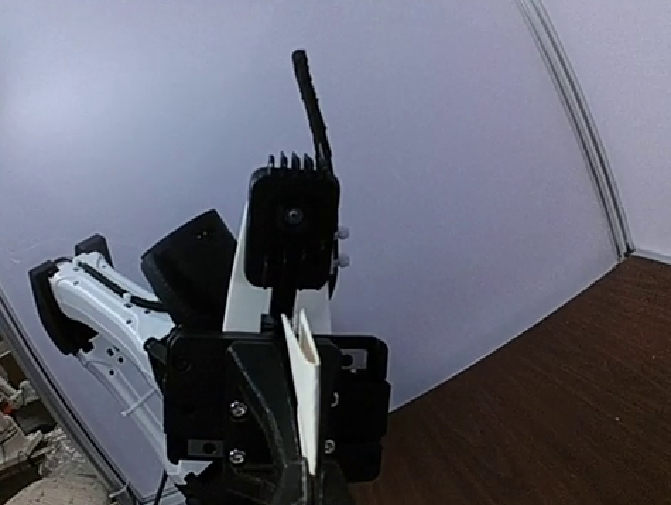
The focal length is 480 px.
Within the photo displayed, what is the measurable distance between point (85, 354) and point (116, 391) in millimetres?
53

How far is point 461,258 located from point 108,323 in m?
0.557

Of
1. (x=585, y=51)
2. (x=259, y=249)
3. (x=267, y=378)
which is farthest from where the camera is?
(x=585, y=51)

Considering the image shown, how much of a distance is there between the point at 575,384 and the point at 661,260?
30.5cm

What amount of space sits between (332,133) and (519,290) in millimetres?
417

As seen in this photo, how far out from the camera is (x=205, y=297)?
0.265 meters

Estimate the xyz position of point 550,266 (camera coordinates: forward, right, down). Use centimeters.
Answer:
(80.2, 38.4, 2.8)

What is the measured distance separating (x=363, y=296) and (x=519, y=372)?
0.867 feet

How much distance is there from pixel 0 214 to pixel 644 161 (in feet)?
3.396

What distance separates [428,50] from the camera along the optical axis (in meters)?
0.704

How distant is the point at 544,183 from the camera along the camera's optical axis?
0.777m

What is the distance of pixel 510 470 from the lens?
489 millimetres

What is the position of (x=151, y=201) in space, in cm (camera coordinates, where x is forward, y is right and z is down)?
(66.2, -26.8, -7.3)

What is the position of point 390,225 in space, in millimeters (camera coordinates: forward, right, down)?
(734, 85, -41)

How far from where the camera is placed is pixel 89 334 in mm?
469

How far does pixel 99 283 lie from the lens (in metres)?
0.407

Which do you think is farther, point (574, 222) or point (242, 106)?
point (574, 222)

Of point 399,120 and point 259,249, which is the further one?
point 399,120

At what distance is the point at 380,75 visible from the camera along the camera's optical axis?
2.284 ft

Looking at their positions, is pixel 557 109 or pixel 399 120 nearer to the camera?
pixel 399 120

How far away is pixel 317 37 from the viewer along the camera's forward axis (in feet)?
2.197

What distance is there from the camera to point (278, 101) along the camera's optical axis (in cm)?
67.5

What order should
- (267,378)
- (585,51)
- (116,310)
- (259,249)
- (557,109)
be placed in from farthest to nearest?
(557,109)
(585,51)
(116,310)
(259,249)
(267,378)
